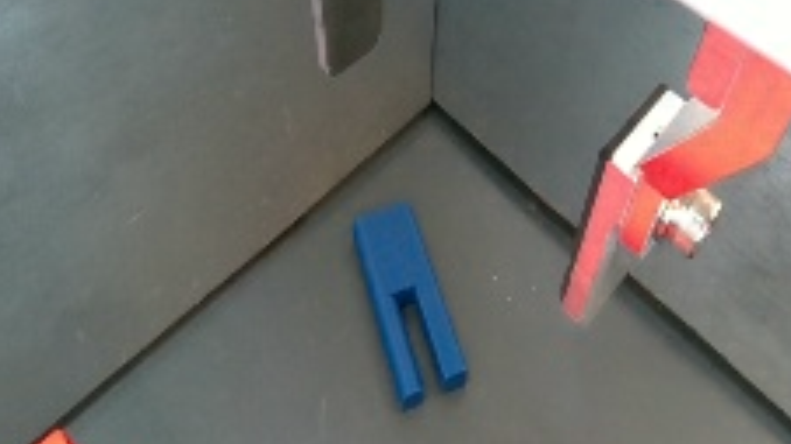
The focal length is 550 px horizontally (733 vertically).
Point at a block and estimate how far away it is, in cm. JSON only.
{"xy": [397, 270], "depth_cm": 33.1}
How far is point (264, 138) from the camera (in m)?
0.34
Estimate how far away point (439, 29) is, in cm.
40.8
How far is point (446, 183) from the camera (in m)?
0.38
